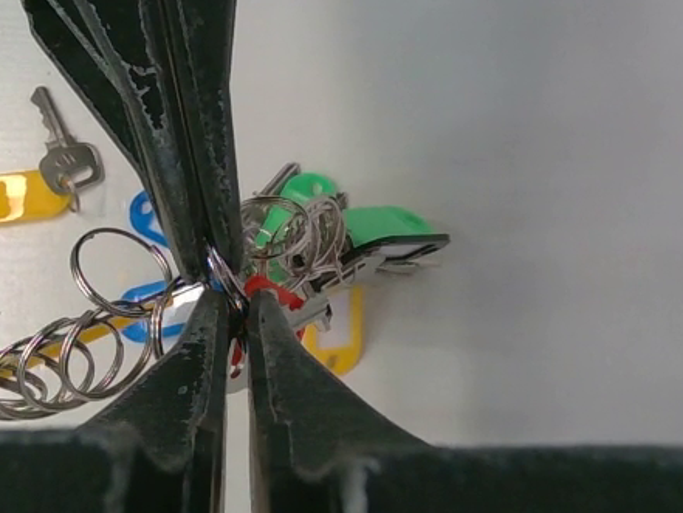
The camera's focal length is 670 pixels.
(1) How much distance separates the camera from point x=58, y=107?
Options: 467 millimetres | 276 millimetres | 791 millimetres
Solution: 276 millimetres
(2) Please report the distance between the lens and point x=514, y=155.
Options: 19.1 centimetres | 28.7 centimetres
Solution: 28.7 centimetres
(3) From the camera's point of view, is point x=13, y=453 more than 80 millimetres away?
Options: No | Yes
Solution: No
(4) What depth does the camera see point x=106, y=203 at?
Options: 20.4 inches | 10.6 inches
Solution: 10.6 inches
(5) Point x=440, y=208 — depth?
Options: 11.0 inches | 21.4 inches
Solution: 11.0 inches
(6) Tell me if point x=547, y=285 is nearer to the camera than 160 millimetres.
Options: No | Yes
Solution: No
